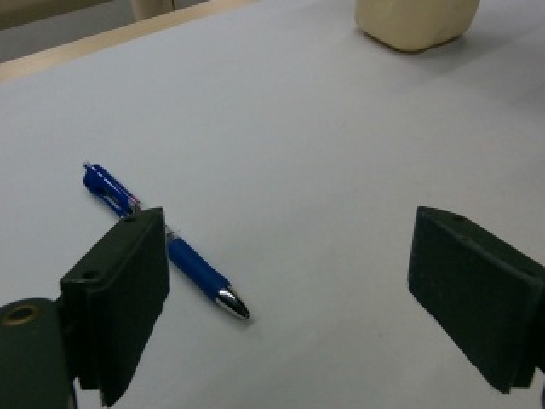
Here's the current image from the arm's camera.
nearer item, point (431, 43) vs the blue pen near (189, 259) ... blue pen near (189, 259)
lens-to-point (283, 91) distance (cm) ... 29.4
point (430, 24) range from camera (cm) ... 30.0
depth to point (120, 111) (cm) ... 28.4
